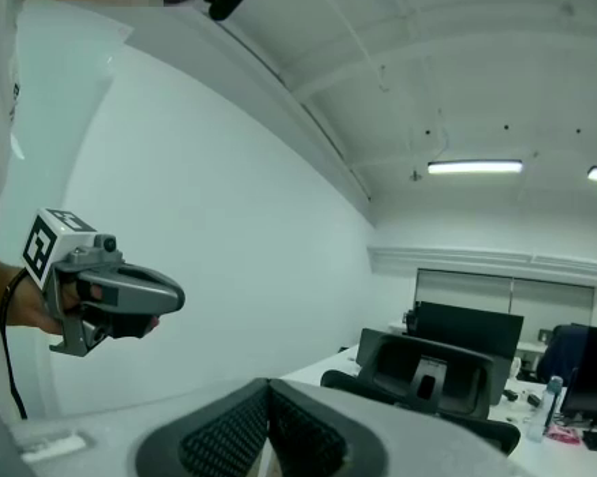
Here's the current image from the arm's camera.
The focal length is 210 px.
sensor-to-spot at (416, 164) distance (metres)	3.30
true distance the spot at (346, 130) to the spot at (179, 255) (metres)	3.13
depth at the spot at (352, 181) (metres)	3.93
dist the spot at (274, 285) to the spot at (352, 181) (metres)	2.82
